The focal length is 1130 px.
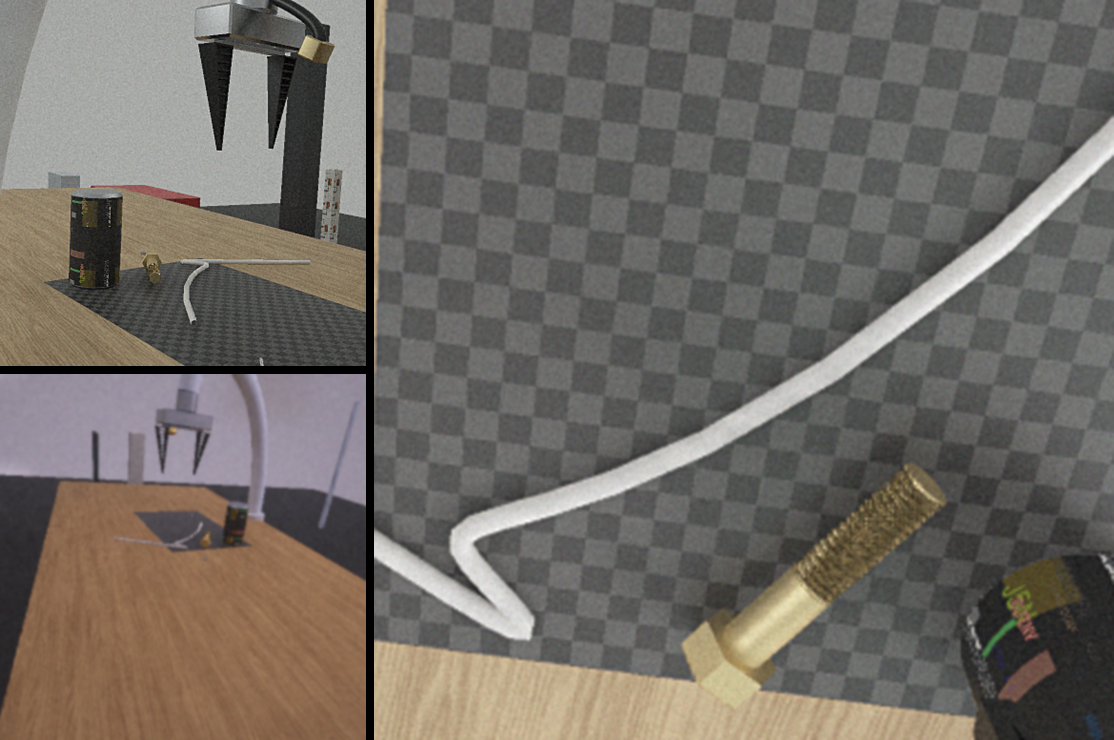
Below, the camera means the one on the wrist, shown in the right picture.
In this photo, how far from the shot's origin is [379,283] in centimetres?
30.4

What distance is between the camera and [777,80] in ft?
0.94

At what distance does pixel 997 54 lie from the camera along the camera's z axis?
28.6 cm

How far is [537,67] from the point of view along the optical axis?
0.923 feet

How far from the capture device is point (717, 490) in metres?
0.34

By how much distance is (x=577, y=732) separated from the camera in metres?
0.38

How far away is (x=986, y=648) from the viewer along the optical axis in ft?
1.11

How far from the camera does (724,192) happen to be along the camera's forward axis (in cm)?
29.8
